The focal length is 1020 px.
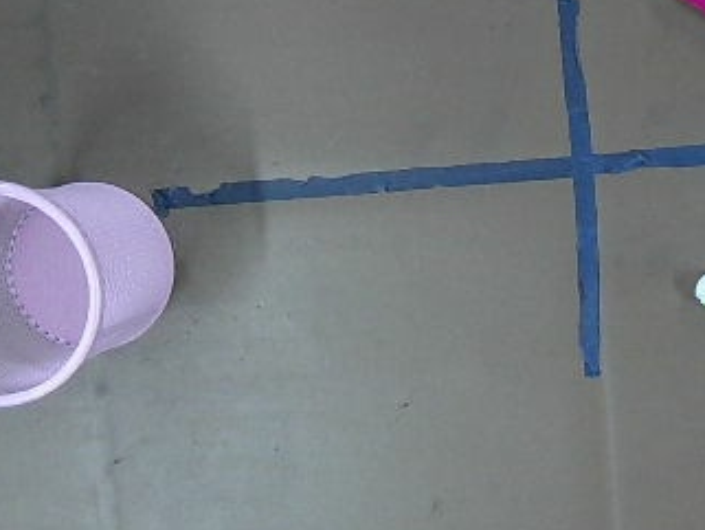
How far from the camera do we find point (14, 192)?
413 mm

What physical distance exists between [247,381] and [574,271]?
16.9cm

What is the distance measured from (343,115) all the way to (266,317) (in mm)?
105

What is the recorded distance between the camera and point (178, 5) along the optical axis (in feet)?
1.62

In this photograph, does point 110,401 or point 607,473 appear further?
point 110,401

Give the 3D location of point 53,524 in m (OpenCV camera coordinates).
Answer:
(-0.148, 0.129, 0.537)

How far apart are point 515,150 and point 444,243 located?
0.06 meters

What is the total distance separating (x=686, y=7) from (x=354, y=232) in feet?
0.62

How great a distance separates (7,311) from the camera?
0.51 meters

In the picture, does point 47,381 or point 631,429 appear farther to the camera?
point 631,429

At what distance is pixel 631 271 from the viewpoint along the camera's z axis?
0.47m

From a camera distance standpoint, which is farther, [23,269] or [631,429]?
[23,269]

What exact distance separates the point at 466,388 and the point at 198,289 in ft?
0.46

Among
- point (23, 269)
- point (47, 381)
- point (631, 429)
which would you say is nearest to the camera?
point (47, 381)

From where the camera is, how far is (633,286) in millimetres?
473

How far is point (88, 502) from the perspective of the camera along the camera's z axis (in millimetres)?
532

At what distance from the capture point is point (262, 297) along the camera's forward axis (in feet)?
1.66

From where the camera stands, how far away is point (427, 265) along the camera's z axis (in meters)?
0.49

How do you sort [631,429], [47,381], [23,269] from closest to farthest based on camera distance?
[47,381] < [631,429] < [23,269]

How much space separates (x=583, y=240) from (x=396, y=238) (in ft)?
0.29

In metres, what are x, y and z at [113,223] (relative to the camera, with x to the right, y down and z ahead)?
(-0.103, -0.019, 0.458)

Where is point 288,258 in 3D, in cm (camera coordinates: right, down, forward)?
(-3.0, -0.3, 50.0)

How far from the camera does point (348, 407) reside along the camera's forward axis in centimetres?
50.4
